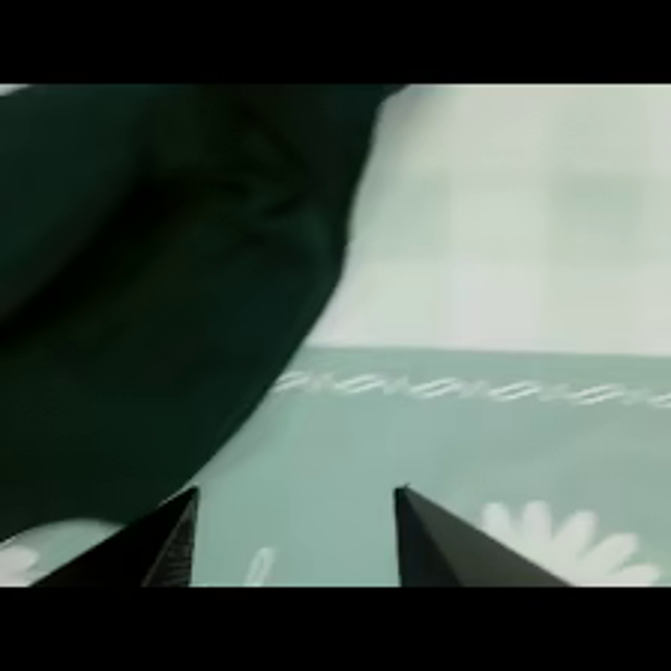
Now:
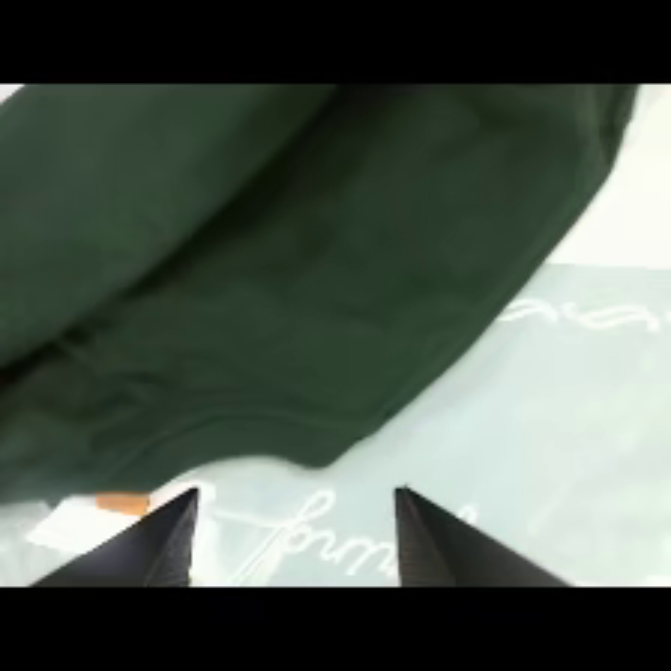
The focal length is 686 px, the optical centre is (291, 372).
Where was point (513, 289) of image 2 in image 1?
[286, 367]
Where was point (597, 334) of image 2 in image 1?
[352, 400]
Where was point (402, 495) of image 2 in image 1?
on the gripper
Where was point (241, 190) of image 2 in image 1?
[50, 291]
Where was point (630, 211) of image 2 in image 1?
[364, 306]
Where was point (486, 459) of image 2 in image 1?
[278, 508]
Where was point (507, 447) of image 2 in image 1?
[294, 496]
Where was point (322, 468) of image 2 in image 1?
hidden
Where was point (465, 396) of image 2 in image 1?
[257, 457]
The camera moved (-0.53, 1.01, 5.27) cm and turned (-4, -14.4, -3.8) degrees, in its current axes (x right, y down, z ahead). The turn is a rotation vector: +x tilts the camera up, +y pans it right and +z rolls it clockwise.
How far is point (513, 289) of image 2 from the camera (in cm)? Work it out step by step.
Match in image 1: (286, 367)
Lens distortion: small
Corrected for the turn = (286, 367) rotated by (4, 14.4, 3.8) degrees = (464, 323)
Disparity in x = 464 - 513 = -49 px
Pixels from centre = 464 - 291 = 173 px
Depth = (focal length * move right - pixels from centre * move ahead) / disparity = (686 * (-0.53) - 173 * 5.27) / (-49) = (-363.58 - 911.71) / (-49) = -1275.29 / (-49) = 26.0 cm
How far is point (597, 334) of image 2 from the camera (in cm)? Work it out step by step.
Match in image 1: (352, 400)
Lens distortion: small
Corrected for the turn = (352, 400) rotated by (4, 14.4, 3.8) degrees = (533, 362)
Disparity in x = 533 - 597 = -64 px
Pixels from centre = 533 - 291 = 242 px
Depth = (focal length * move right - pixels from centre * move ahead) / disparity = (686 * (-0.53) - 242 * 5.27) / (-64) = (-363.58 - 1275.34) / (-64) = -1638.92 / (-64) = 25.6 cm
